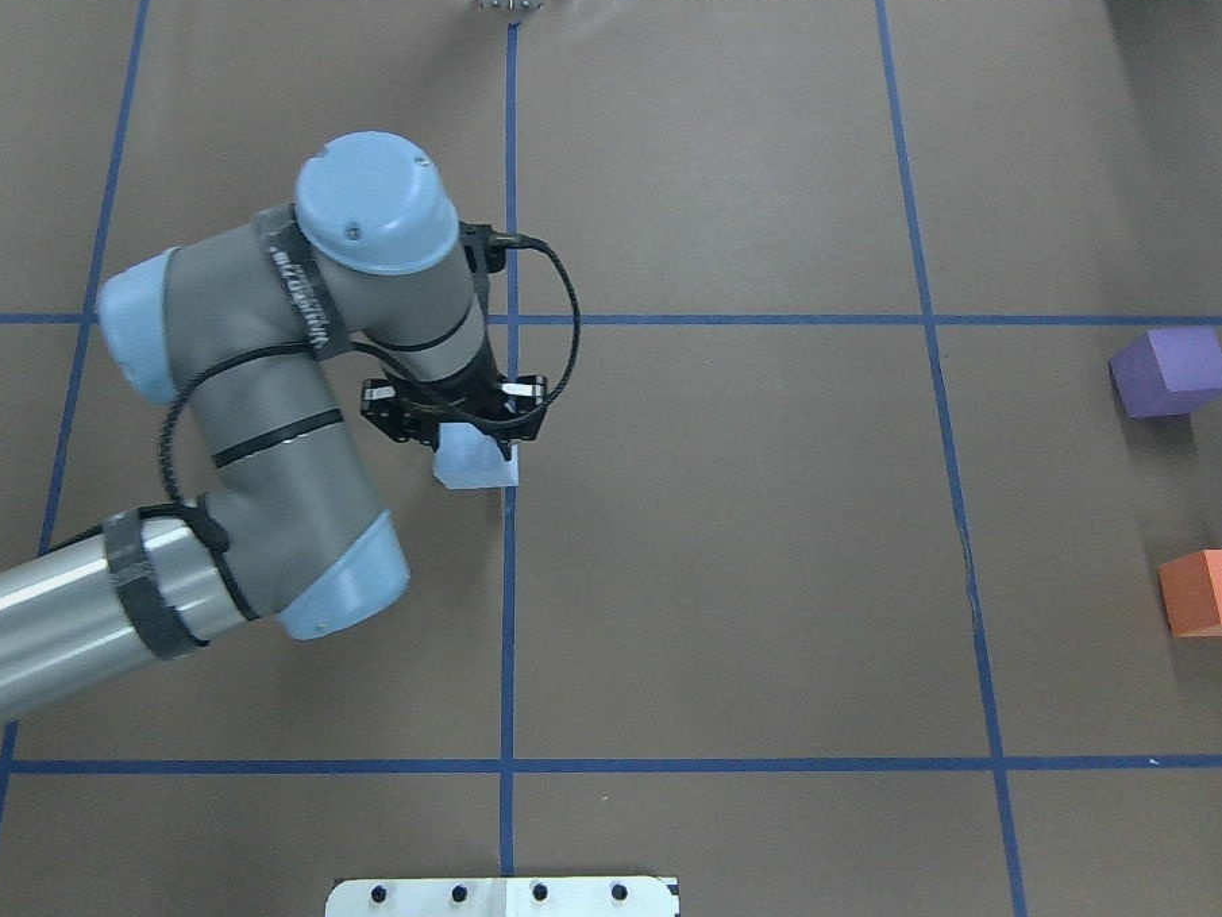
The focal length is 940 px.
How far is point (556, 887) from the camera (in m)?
0.714
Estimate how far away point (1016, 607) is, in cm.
80.4
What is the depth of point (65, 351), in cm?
88.6
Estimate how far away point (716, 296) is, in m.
0.907
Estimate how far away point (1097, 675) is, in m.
0.791
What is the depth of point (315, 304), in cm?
49.8
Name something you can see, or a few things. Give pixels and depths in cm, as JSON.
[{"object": "white pedestal column", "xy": [346, 897], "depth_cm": 71.0}, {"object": "purple foam block", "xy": [1163, 372], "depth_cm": 82.2}]
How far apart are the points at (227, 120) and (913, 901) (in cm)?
94.9
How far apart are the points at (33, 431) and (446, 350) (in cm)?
48.7
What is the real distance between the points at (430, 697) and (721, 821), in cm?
25.2
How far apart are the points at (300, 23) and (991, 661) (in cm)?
92.8
